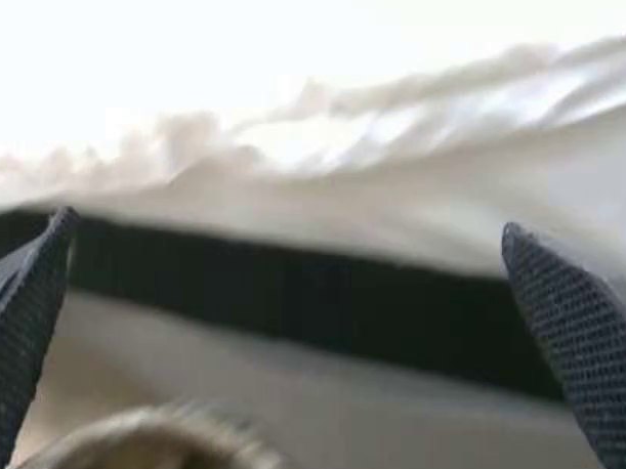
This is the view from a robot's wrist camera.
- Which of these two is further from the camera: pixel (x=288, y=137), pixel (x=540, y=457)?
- pixel (x=540, y=457)
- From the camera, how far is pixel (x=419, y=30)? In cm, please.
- It's about 44.4 cm away.
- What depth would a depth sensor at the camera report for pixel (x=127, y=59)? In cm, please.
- Roughly 51.1 cm.
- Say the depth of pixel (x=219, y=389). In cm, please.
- About 77.9 cm.
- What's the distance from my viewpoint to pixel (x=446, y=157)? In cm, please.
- Roughly 47.6 cm from the viewpoint.
